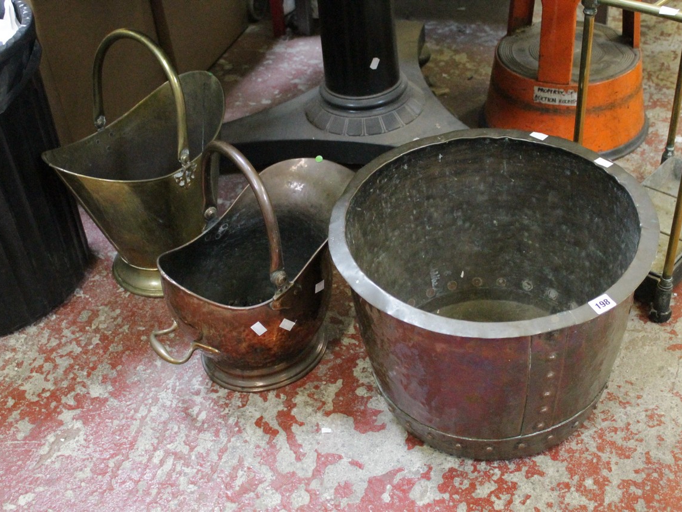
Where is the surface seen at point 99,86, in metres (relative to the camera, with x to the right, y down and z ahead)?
(-0.72, -0.50, 2.27)

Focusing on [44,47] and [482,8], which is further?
[482,8]

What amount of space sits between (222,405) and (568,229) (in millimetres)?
1012

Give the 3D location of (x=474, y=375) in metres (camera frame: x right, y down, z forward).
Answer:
(0.26, 0.24, 1.50)

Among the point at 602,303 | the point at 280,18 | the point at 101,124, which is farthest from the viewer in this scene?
the point at 280,18

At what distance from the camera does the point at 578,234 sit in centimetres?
196

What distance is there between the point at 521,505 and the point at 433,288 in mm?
675

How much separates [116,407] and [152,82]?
1.55m

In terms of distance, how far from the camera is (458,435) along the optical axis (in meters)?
1.68

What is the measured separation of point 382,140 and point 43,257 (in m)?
1.13

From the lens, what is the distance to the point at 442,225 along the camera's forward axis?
81.3 inches

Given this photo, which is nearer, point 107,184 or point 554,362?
point 554,362

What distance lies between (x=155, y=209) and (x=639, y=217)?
1.26 m

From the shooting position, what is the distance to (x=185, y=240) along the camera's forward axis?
2231 millimetres

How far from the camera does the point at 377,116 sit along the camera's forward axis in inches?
102

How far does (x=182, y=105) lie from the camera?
6.53ft

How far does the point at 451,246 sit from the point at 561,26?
0.83m

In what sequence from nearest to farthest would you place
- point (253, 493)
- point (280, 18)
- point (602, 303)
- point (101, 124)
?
point (602, 303), point (253, 493), point (101, 124), point (280, 18)

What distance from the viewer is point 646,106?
9.52 feet

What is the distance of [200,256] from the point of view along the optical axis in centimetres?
204

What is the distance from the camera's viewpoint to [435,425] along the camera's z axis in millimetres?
1696

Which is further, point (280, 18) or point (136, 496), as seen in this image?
point (280, 18)

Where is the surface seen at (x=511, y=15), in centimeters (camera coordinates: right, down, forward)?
(64, -90, 283)
